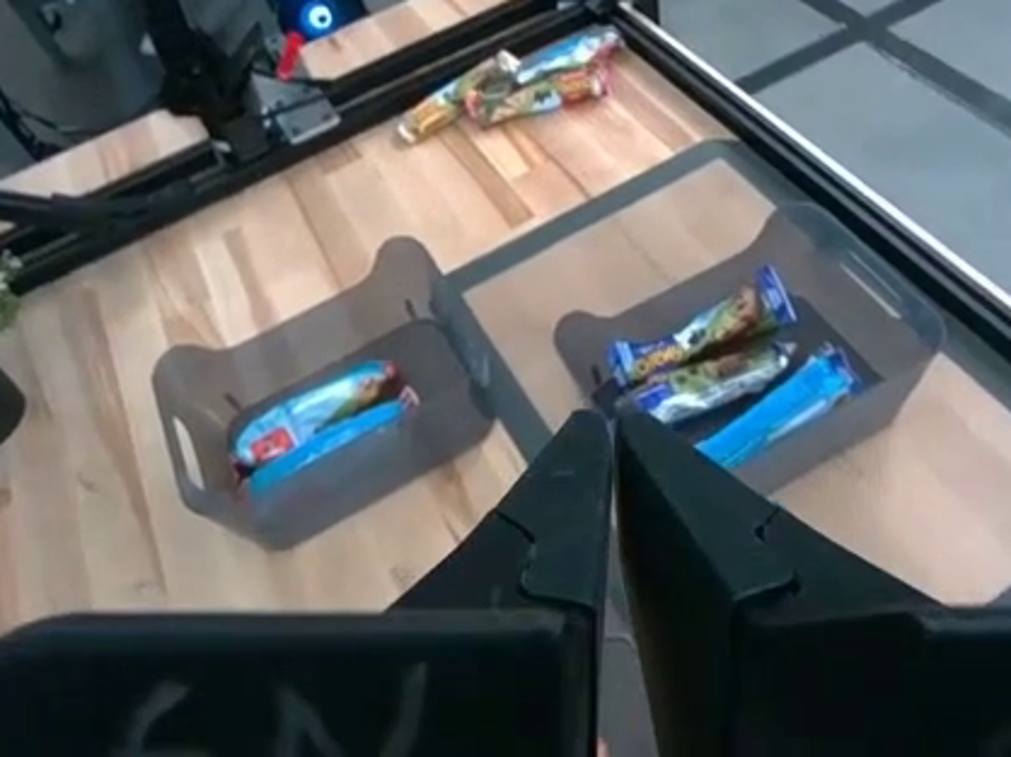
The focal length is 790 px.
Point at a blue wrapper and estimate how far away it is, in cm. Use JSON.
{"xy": [755, 310], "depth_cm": 52.9}
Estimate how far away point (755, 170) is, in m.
0.643
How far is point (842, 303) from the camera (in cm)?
51.8
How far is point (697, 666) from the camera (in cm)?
7.2
